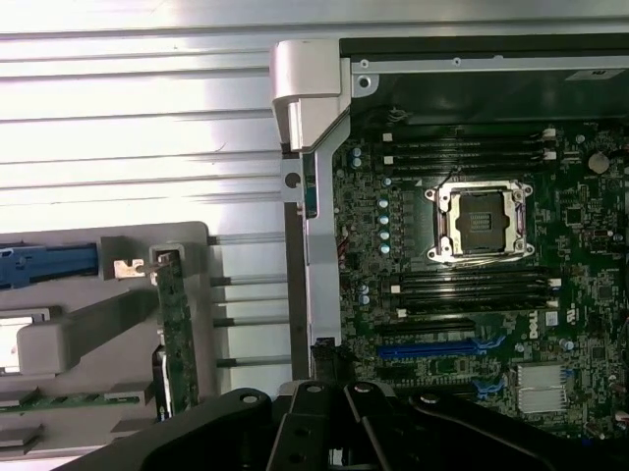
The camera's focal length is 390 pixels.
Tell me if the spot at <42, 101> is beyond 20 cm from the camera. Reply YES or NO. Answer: YES
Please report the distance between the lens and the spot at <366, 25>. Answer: 36.4 cm
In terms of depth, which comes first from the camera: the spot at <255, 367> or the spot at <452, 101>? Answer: the spot at <452, 101>
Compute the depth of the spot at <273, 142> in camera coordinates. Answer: 36.9 cm
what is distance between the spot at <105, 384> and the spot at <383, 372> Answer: 26.4 cm
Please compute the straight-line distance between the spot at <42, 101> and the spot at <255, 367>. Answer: 32.5 cm
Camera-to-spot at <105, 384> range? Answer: 36.5 cm
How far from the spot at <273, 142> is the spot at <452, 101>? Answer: 16.4 cm
